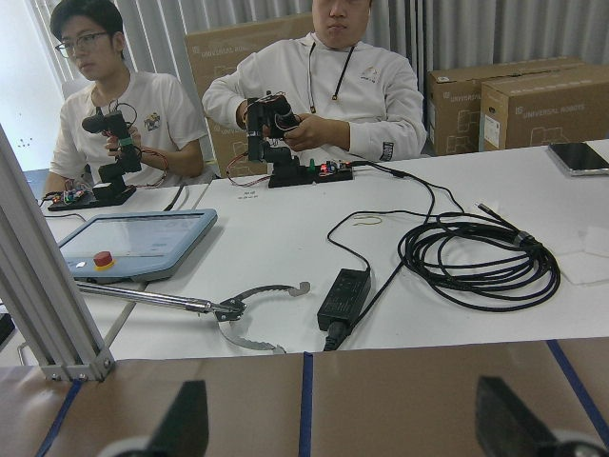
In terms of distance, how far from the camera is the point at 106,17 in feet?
4.14

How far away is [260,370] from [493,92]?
2.46 meters

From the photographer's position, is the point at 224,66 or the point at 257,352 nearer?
the point at 257,352

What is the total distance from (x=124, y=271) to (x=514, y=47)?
121.36 inches

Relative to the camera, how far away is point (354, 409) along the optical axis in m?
0.39

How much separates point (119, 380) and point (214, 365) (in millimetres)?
99

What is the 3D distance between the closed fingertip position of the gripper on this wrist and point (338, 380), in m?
0.28

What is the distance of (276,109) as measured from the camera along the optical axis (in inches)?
41.77

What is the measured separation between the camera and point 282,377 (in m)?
0.43

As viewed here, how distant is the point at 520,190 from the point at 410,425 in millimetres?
627

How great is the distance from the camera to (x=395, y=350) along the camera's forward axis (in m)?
0.44

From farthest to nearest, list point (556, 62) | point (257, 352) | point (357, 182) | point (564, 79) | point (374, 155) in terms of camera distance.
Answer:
point (556, 62) > point (564, 79) > point (374, 155) > point (357, 182) > point (257, 352)

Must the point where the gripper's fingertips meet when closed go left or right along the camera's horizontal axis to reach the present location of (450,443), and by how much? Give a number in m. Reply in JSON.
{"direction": "right", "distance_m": 0.103}

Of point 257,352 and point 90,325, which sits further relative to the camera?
point 257,352

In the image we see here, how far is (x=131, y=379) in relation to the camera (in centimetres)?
45.8

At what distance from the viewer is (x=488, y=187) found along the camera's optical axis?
0.88m

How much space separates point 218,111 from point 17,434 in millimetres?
1088

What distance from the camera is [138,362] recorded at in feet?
1.56

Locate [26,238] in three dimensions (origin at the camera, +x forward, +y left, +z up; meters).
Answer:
(0.376, 0.239, -0.009)

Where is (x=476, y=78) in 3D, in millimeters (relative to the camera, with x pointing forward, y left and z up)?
(2673, -1026, 907)

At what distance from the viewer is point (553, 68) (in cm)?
267.0

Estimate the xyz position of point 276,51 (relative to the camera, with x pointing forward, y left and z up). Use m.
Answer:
(1.366, 0.093, 0.545)

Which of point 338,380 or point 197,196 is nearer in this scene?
point 338,380

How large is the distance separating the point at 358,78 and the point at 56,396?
1117mm

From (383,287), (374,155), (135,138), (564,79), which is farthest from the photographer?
(564,79)

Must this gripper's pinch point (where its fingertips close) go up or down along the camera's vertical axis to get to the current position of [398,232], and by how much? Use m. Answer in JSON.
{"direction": "up", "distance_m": 0.050}

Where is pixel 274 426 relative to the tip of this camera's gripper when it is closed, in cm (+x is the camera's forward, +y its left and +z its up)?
(22.9, 4.0, -11.6)
